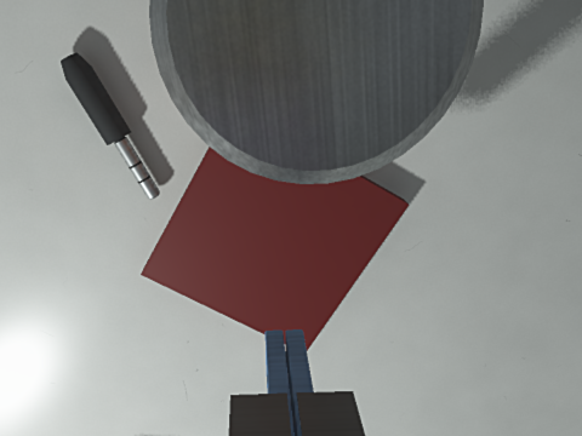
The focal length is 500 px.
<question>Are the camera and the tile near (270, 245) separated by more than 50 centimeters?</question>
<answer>no</answer>
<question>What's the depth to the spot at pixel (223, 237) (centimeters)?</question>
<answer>~23.0 centimeters</answer>
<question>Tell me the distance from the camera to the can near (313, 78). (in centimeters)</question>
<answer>~9.9 centimeters</answer>
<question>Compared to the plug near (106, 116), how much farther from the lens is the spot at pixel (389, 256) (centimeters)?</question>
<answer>~4.4 centimeters</answer>
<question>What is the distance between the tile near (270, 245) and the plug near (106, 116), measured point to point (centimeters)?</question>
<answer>~9.2 centimeters</answer>
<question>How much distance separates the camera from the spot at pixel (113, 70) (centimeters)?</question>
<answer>~21.0 centimeters</answer>
